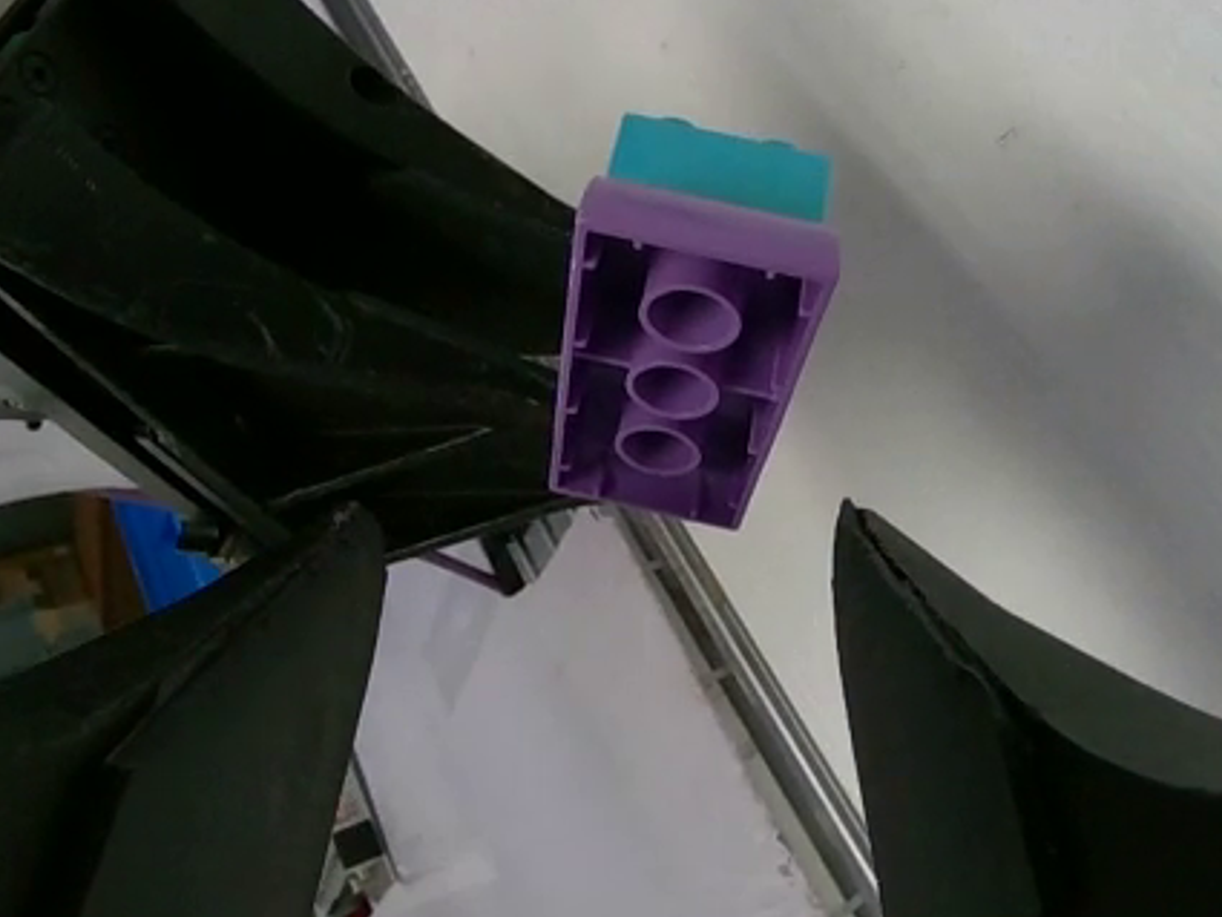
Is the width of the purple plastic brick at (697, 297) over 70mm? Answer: nope
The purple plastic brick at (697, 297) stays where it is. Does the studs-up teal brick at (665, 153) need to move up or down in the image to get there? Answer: down
